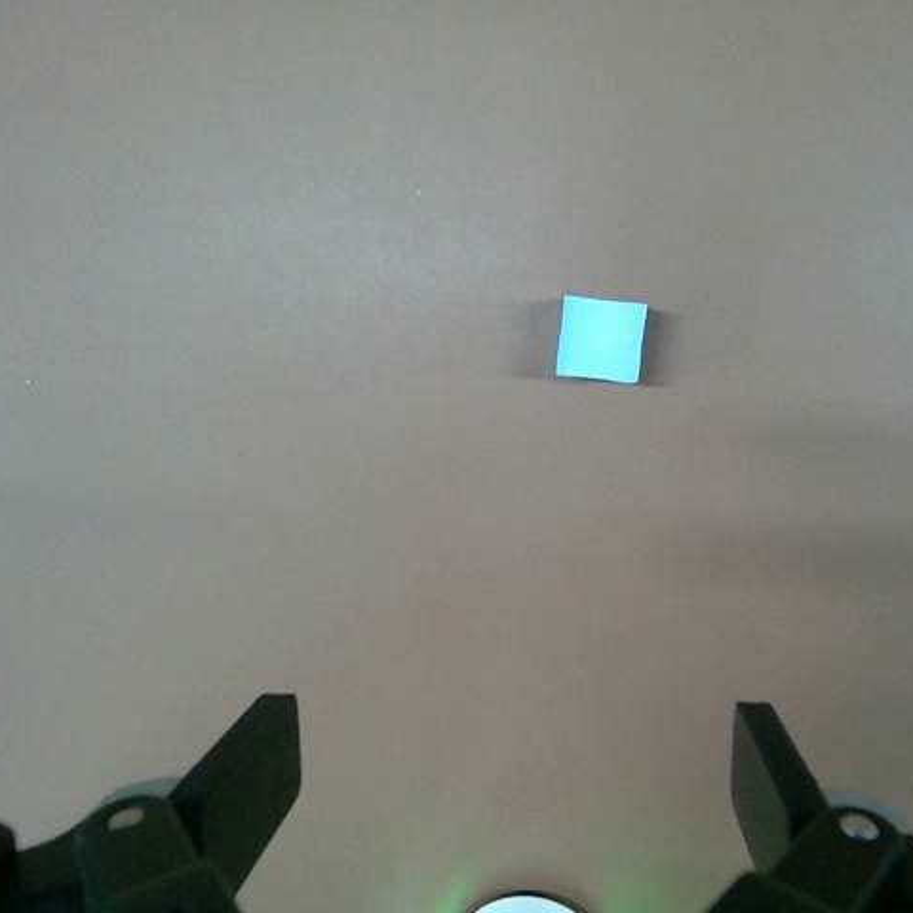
Query: Tell me the sideways offset of the blue block @ column 602, row 337 relative to the end effector. Round it.
Result: Right: 4 centimeters.
Query: how far do I still have to push forward to be even with the blue block @ column 602, row 337
Round it.
Result: ~39 centimeters.
Query: What's the gripper-frame vertical offset between the gripper's line and the blue block @ column 602, row 337? Round it.
Result: Up: 12 centimeters.
